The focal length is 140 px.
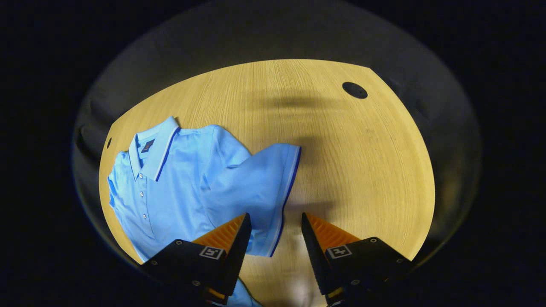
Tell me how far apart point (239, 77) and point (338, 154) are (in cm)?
24.4

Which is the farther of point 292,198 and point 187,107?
point 187,107

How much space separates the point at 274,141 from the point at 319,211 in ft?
0.374

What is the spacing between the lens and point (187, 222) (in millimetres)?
140

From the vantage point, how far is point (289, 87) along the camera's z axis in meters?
0.211

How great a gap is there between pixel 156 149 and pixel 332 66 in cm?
42.8

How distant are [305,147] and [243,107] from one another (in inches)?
4.66

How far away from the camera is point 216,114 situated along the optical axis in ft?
0.643

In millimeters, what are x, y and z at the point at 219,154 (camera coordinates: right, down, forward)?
(-69, -4, 165)

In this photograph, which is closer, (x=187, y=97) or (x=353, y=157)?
(x=353, y=157)

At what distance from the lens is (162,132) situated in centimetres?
17.9

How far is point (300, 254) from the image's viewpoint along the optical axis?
0.405ft

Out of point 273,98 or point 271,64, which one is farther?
point 271,64

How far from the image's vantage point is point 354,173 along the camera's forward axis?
156 mm

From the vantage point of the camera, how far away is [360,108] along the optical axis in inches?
7.59

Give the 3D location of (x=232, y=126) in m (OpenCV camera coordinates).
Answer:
(-0.059, -0.049, 0.186)

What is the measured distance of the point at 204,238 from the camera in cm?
8.2
